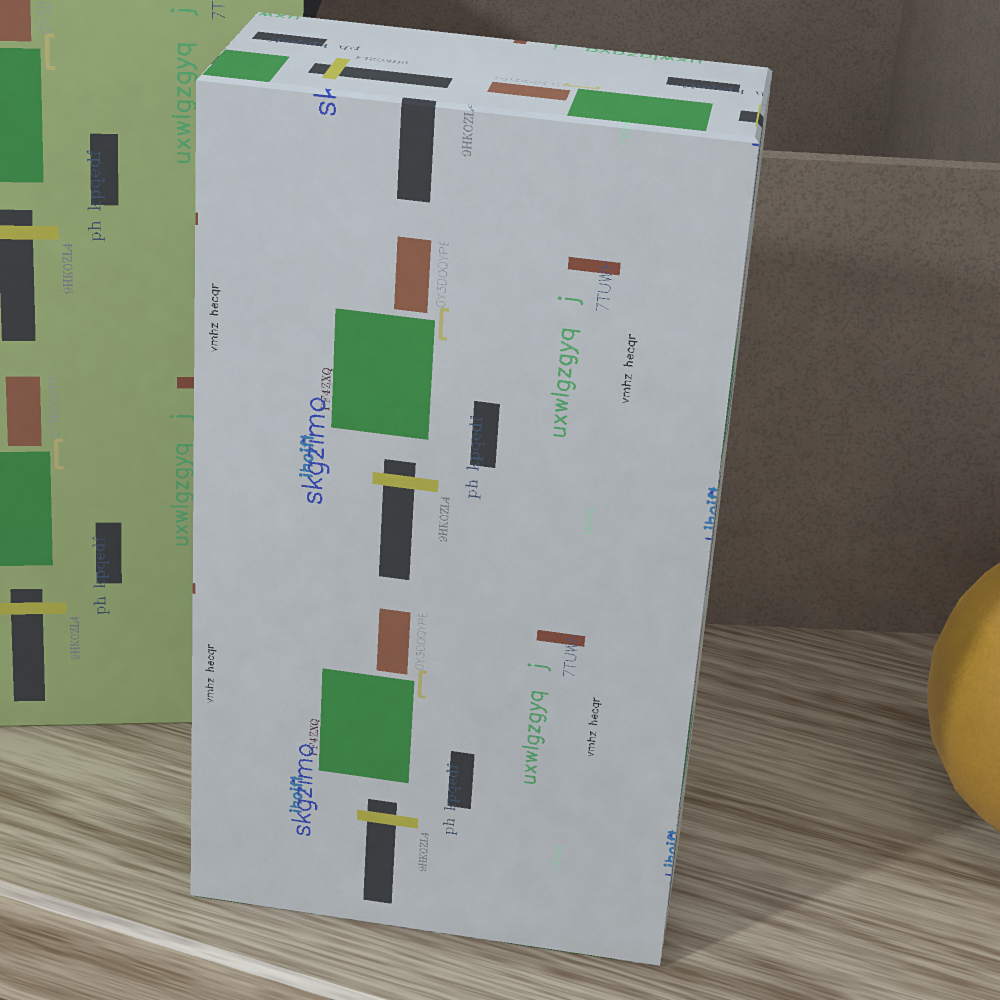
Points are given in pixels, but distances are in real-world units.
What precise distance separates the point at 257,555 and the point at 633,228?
95 mm

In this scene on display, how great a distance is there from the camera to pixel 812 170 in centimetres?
53.3

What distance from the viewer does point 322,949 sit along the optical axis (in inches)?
18.30

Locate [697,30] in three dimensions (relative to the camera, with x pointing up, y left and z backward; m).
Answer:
(0.161, -0.068, -0.820)

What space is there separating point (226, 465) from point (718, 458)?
0.290 feet

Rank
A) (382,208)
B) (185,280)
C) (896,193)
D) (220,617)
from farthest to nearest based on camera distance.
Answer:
(896,193), (185,280), (220,617), (382,208)

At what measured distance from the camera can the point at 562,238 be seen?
40.1 centimetres

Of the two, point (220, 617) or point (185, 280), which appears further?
point (185, 280)

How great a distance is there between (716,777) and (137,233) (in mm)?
173

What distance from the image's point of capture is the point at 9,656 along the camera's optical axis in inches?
20.36

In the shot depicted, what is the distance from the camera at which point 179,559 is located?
0.512 m

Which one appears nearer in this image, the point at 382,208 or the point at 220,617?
the point at 382,208

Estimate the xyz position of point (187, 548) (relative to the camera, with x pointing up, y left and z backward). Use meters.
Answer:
(-0.010, 0.067, -0.511)

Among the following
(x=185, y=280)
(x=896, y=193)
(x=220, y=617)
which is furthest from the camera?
(x=896, y=193)

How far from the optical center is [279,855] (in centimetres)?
46.8

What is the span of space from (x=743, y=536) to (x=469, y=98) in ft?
0.668

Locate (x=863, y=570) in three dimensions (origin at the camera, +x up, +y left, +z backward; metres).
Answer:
(-0.017, -0.088, -0.580)

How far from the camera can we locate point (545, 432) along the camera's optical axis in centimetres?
41.8

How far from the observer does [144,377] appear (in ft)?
1.611

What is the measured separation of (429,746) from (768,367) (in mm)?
149

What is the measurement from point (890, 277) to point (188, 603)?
0.175 meters

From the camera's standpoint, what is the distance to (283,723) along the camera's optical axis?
0.454 m
